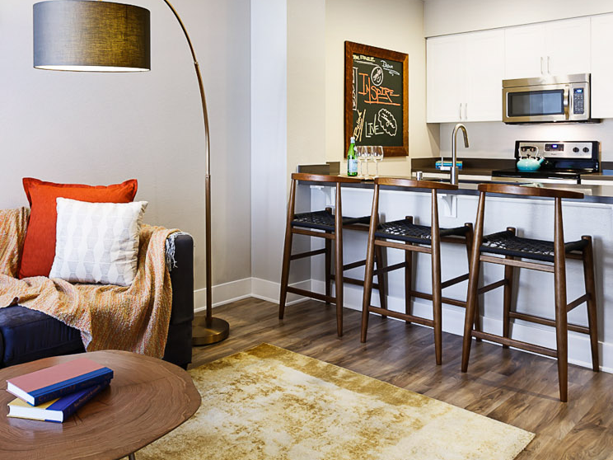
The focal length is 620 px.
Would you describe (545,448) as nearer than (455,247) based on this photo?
Yes

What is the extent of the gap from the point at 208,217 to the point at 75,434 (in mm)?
2188

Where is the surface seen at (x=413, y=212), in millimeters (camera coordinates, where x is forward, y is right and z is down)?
(4019, 663, -145)

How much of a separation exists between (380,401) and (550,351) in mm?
899

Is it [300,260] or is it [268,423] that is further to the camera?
[300,260]

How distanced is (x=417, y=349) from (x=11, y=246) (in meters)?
2.23

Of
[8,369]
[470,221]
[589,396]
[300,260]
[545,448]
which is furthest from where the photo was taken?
[300,260]

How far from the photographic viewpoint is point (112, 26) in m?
2.50

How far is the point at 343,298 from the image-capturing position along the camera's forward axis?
392cm

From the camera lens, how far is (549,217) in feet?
11.5

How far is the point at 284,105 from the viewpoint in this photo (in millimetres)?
4285

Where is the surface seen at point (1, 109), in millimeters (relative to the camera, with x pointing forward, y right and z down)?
(3126, -1635, -652)

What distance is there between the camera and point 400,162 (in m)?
6.01

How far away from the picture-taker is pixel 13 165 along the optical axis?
322cm

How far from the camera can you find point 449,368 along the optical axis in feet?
11.0

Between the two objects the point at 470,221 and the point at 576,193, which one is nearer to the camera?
the point at 576,193

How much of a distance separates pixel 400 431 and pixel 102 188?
71.7 inches

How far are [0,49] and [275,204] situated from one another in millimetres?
2106

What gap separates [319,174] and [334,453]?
2171 millimetres

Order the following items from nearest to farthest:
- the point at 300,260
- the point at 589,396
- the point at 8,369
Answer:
1. the point at 8,369
2. the point at 589,396
3. the point at 300,260

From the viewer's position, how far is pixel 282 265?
170 inches

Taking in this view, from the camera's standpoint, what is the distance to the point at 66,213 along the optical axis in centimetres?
297

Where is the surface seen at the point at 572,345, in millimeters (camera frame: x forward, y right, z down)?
(3456, 1373, 568)
